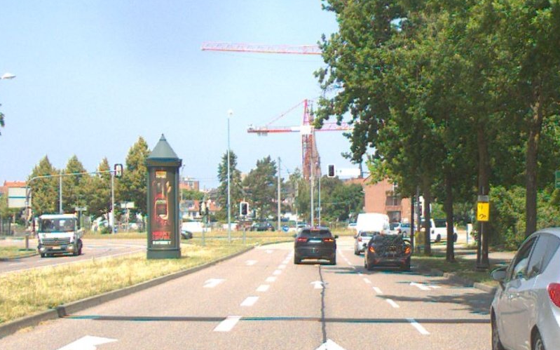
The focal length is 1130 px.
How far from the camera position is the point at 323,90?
39969mm

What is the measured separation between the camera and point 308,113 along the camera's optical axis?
45.1m

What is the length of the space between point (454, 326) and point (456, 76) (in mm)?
16086

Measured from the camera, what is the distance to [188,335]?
16.4 metres

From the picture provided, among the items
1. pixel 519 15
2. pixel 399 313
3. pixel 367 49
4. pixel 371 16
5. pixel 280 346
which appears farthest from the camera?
pixel 371 16

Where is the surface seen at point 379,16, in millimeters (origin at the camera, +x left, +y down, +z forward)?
(-3579, -5428, 40781)

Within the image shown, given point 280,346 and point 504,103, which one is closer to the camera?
point 280,346

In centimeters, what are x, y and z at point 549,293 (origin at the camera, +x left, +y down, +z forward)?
(-254, 106, 1049)

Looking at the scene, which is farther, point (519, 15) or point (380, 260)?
point (380, 260)

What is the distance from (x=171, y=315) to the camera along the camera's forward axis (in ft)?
65.8

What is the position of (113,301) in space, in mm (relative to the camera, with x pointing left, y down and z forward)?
(3498, 2544, 24072)

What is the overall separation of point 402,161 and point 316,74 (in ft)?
73.3

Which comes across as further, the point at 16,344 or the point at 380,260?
the point at 380,260

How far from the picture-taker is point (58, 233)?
7271cm

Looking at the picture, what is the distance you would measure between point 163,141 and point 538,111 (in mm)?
23399

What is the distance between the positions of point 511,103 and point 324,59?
9.43 metres

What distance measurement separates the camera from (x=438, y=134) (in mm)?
48189

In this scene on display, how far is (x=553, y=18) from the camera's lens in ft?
62.5

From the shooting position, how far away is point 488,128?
122ft

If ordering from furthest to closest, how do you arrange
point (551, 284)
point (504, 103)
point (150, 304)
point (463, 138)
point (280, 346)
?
1. point (463, 138)
2. point (504, 103)
3. point (150, 304)
4. point (280, 346)
5. point (551, 284)

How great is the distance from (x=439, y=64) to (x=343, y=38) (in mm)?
5634

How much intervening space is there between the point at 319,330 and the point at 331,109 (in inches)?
1098

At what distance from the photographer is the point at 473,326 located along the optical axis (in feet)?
59.7
